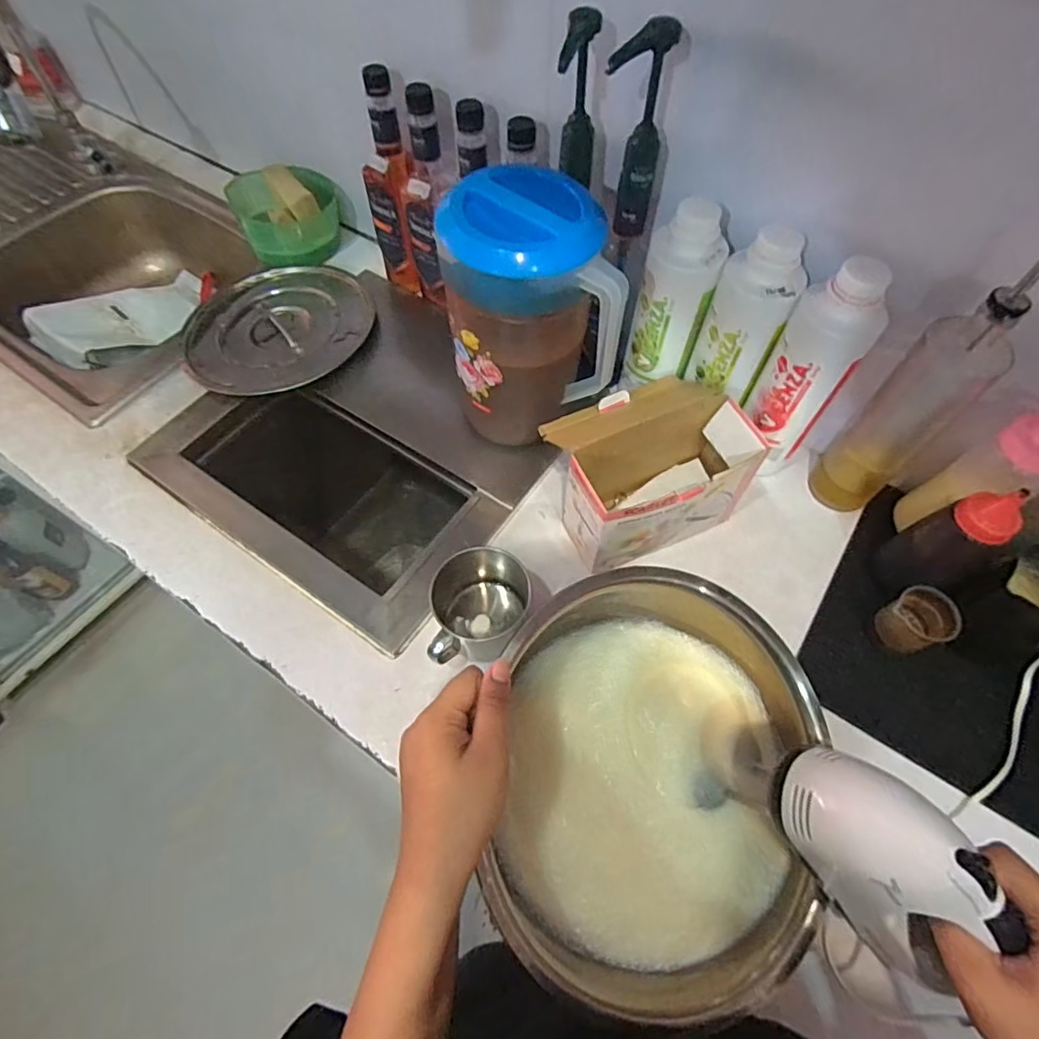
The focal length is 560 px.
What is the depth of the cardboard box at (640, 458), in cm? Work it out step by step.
Opposite edges: (563, 525), (766, 440)
Real size ~ 24.4 cm
Size in pixels = sqrt((766 - 563)**2 + (525 - 440)**2) = 220 px
Depth = focal length * real size / size in pixels = 560 * 24.4 / 220 = 62.1 cm
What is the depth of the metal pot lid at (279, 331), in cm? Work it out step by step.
Opposite edges: (191, 375), (367, 289)
Real size ~ 27.6 cm
Size in pixels = sqrt((367 - 191)**2 + (375 - 289)**2) = 196 px
Depth = focal length * real size / size in pixels = 560 * 27.6 / 196 = 78.9 cm
